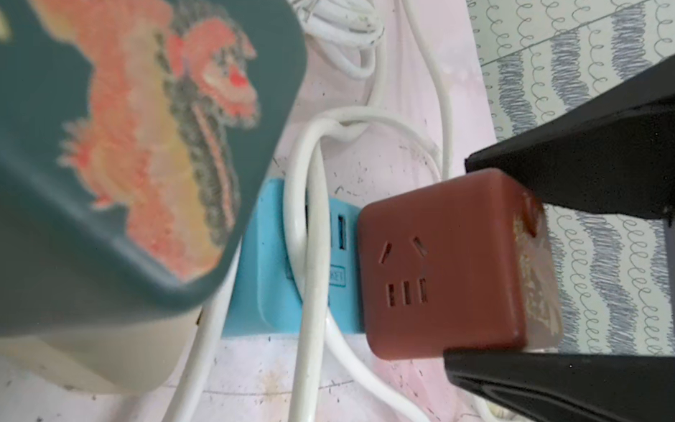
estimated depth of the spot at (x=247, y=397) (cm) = 17.5
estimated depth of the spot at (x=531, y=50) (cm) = 54.4
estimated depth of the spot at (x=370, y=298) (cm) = 18.2
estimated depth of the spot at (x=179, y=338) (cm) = 12.3
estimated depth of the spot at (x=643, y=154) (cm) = 17.8
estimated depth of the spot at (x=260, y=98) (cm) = 7.2
